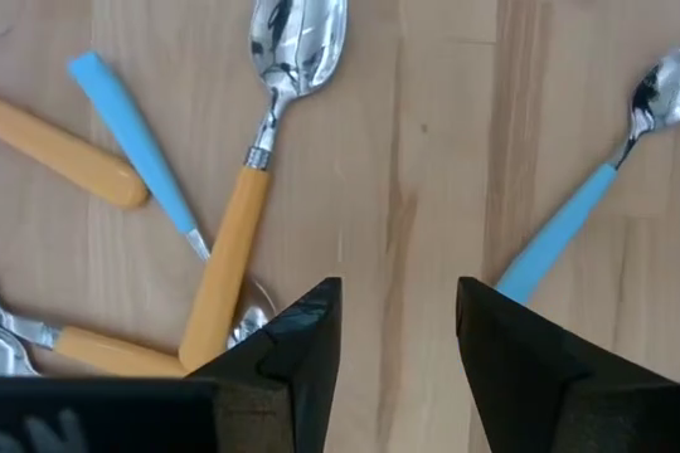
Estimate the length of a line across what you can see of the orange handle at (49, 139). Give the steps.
Physical size ≈ 1.7 cm
Opposite edges: (38, 160), (56, 127)
Size in the image = √((56 − 38)² + (160 − 127)²) = 38 px
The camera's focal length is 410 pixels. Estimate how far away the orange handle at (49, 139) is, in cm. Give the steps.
Distance from the camera = focal length × physical size / size in the image = 410 × 1.7 / 38 = 18.3 cm
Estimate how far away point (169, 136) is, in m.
0.19
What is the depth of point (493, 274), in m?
0.20
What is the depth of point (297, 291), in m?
0.19
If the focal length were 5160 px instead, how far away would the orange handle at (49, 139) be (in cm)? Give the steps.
Distance from the camera = focal length × physical size / size in the image = 5160 × 1.7 / 38 = 230.8 cm
